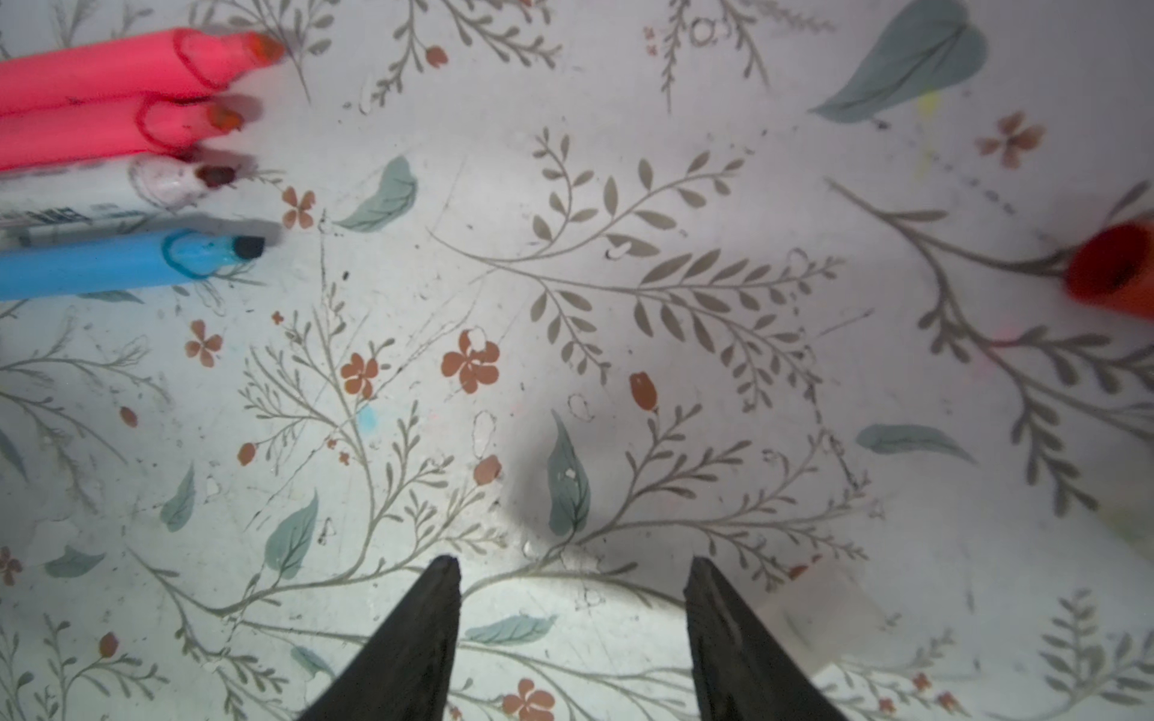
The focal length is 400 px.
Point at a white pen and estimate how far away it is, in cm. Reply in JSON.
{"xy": [138, 186], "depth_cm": 11.3}
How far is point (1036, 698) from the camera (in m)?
0.093
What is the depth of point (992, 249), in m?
0.088
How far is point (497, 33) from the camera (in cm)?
10.4
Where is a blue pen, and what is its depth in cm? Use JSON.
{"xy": [174, 256], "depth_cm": 11.4}
